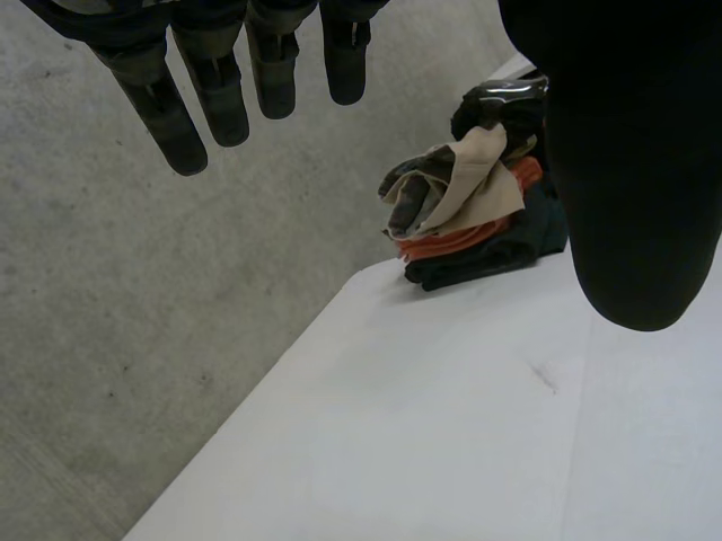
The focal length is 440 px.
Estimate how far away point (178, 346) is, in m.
0.679
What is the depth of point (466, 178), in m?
0.552
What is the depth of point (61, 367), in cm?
56.1
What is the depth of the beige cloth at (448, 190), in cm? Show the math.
True size ≈ 11.1 cm
Opposite edges: (437, 147), (459, 228)
Size in pixels = √((459 - 437)² + (228 - 147)²) = 84 px
Depth = focal length · true size / size in pixels = 440 · 11.1 / 84 = 58.1 cm
